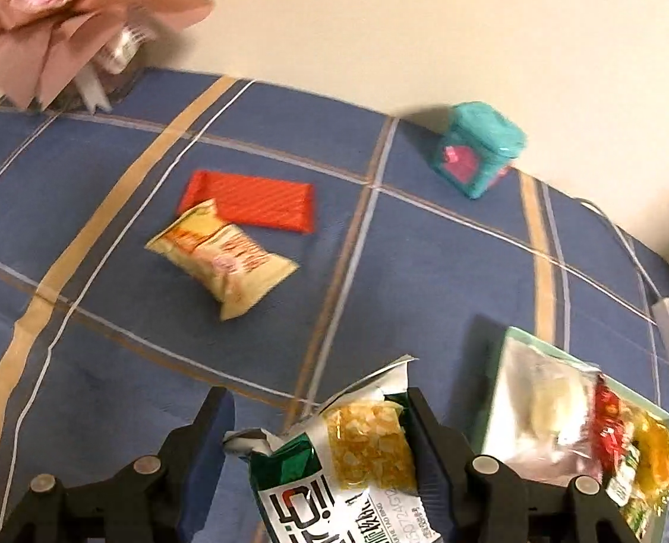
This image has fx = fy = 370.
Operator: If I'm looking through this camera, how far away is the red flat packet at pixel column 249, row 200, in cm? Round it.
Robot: 32cm
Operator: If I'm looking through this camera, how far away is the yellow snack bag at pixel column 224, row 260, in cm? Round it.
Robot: 24cm
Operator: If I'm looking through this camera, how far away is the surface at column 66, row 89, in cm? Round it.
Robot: 35cm
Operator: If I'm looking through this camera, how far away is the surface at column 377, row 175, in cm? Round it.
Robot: 38cm
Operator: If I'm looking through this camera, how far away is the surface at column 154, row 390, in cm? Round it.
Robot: 22cm
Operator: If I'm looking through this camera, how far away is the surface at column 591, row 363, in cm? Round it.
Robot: 31cm
